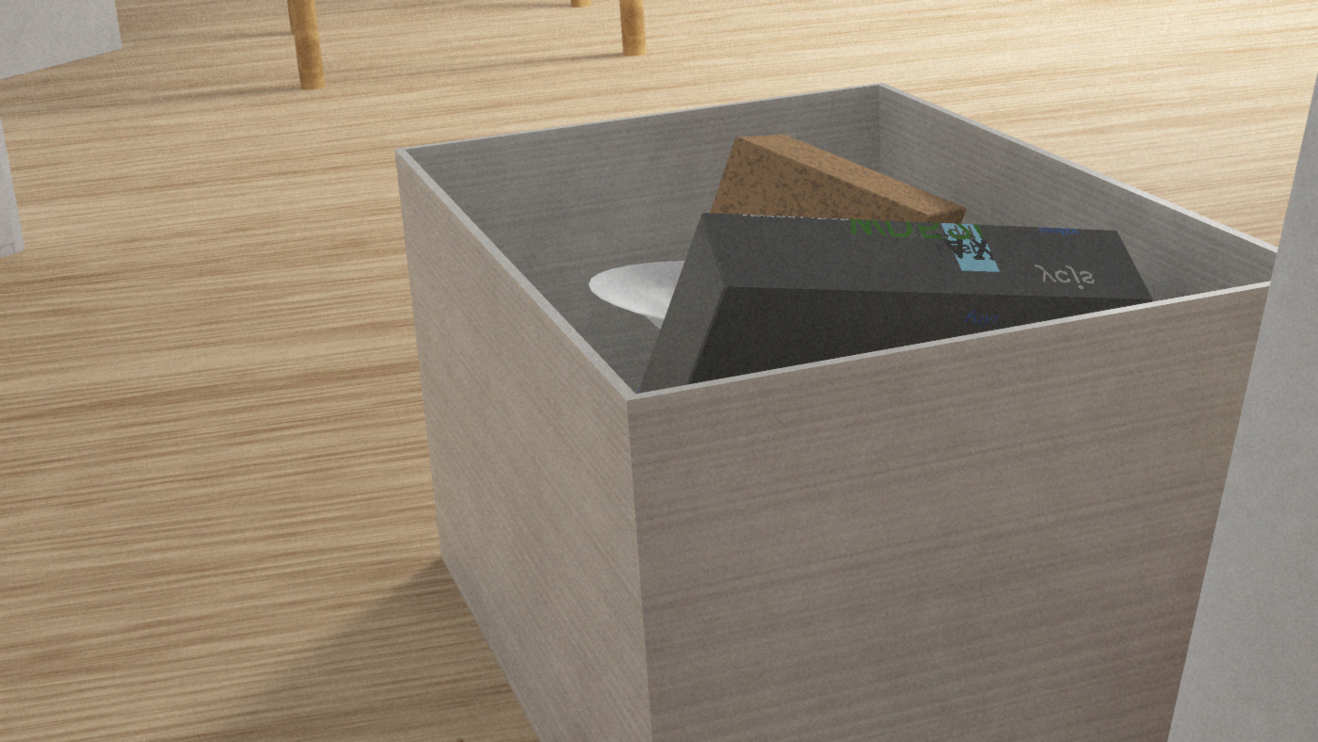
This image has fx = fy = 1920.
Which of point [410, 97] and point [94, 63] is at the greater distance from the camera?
point [94, 63]
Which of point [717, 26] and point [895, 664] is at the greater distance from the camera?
point [717, 26]
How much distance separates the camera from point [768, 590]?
63.3 centimetres
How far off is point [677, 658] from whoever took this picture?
63.1 centimetres
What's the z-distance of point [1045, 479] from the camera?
65.5 centimetres
